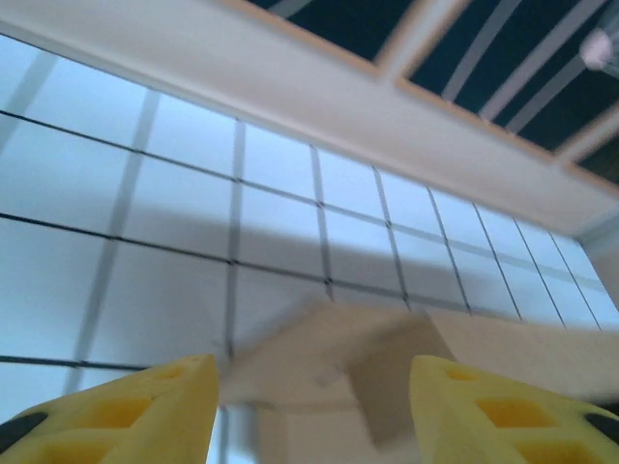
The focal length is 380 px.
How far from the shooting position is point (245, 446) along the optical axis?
26.6 centimetres

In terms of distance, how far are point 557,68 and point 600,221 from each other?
42.9cm

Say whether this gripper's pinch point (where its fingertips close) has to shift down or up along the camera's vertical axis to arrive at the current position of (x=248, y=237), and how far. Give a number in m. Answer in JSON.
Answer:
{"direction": "up", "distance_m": 0.031}

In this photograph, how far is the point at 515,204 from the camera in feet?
2.263

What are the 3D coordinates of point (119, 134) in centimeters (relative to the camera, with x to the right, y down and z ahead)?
(-18.0, -9.5, 36.3)

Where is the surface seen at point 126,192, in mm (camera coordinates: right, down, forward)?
(-158, -36, 332)

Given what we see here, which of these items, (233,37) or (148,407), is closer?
(148,407)

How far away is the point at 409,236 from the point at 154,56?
1.217 ft

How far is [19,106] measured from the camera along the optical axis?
1.077 ft

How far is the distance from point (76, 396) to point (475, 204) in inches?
25.37

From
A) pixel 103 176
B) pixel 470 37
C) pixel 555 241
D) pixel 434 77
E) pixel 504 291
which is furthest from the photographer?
pixel 555 241

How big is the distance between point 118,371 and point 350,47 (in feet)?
1.305

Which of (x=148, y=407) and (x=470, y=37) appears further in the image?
(x=470, y=37)

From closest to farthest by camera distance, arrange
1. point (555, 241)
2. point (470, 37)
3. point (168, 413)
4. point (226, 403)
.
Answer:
point (168, 413) < point (226, 403) < point (470, 37) < point (555, 241)

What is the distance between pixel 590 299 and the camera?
635mm

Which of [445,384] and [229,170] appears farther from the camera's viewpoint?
[229,170]

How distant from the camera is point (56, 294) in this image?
0.862ft

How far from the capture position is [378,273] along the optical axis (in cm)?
42.8

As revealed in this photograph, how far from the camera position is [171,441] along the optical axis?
6.5 centimetres

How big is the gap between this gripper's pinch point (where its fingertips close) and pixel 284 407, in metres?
0.218

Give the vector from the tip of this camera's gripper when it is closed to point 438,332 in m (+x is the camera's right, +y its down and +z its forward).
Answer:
(0.059, 0.011, 0.082)

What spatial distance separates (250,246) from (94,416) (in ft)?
0.979

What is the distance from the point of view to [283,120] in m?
0.504

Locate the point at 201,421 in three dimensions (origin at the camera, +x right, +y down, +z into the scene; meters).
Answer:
(-0.023, 0.041, 0.082)

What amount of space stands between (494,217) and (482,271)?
150 mm

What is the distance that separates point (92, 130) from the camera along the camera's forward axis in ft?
1.149

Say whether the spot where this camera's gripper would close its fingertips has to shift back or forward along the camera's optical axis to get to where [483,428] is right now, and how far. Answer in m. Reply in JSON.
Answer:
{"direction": "back", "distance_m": 0.033}
